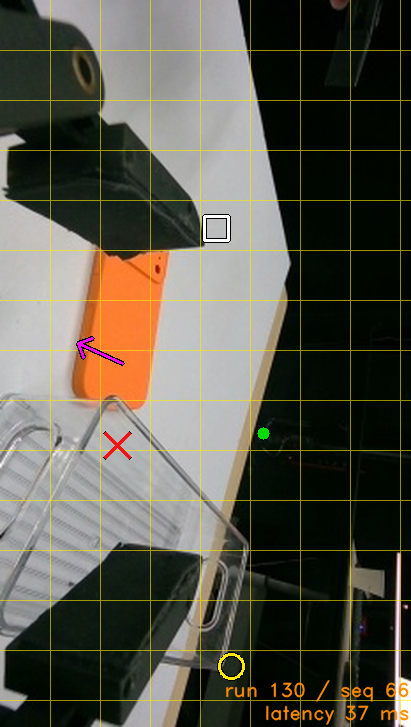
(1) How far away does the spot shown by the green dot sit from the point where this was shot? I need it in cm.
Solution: 207.1
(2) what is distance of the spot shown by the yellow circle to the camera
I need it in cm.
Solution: 144.8
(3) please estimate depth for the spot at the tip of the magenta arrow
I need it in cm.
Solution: 25.9
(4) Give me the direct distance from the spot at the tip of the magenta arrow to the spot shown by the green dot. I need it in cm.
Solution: 189.6
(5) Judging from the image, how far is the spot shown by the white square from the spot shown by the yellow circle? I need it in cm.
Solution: 165.4
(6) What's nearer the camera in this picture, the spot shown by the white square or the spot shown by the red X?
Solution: spot shown by the red X
